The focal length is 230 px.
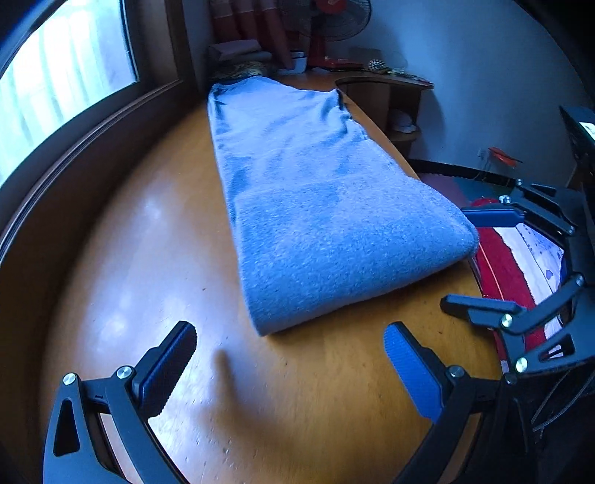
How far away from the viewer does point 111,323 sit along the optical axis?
0.429 ft

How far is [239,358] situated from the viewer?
0.394 ft

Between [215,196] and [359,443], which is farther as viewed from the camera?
[215,196]

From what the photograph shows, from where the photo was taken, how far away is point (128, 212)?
0.207m

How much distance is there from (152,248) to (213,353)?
11.2 cm

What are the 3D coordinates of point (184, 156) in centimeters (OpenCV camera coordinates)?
(-15.2, -13.7, 27.1)

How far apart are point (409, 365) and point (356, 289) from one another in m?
0.051

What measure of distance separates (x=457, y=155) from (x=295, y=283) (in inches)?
63.21

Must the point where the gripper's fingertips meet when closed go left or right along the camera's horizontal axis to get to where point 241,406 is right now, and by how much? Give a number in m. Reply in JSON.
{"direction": "left", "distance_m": 0.029}

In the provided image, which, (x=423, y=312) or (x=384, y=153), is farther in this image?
(x=384, y=153)

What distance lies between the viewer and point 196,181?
0.748 ft

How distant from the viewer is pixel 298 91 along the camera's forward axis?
0.379m

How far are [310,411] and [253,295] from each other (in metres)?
0.070

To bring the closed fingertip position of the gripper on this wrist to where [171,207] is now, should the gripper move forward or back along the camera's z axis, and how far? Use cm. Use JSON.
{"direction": "forward", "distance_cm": 7.4}

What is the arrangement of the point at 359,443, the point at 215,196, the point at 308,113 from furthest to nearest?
1. the point at 308,113
2. the point at 215,196
3. the point at 359,443

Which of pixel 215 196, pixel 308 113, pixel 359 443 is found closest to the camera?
pixel 359 443

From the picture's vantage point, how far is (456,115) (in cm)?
89.8

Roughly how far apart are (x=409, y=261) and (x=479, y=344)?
0.084 m

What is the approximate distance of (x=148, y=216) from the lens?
199 mm

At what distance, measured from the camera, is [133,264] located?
0.164 meters

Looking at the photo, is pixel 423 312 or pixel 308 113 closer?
pixel 423 312

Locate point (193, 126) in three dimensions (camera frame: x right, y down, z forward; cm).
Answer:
(-18.6, -23.8, 34.7)

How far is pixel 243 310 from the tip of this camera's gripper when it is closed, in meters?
0.033

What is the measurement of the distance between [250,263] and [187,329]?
4.7 centimetres

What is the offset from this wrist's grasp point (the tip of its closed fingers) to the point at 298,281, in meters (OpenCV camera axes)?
(0.002, -0.021, -0.016)

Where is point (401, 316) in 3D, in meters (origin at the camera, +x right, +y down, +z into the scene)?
(0.067, 0.039, 0.129)

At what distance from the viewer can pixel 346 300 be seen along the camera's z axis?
12.1cm
